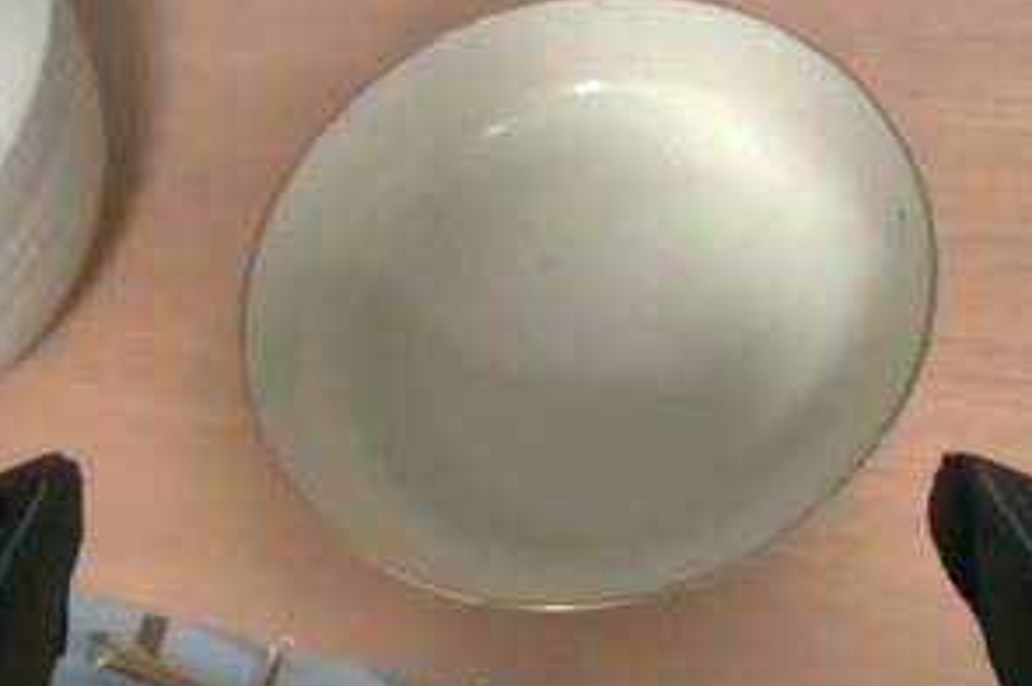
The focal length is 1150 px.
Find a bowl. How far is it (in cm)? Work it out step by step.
Position in the image: (585, 323)
Endpoints: (246, 302), (932, 302)
Size in pixels = 932 − 246 = 686 px
Physical size ≈ 15.8 cm
Depth = focal length × physical size / size in pixels = 1150 × 15.8 / 686 = 26.5 cm
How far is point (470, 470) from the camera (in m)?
0.27
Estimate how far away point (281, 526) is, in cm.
27.9
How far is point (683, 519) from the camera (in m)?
0.25
